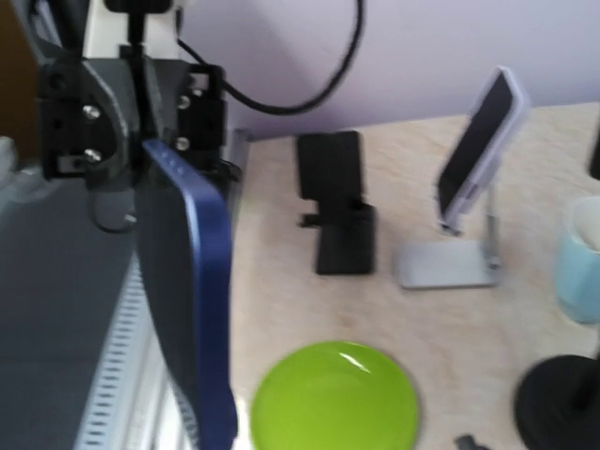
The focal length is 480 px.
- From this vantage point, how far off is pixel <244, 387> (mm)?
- About 461 mm.
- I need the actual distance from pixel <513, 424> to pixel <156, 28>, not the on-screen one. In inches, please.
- About 16.1 in.
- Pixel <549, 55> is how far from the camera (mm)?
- About 724 mm.
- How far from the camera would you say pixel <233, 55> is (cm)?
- About 74.4 cm.
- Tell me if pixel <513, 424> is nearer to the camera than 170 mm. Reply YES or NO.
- NO.
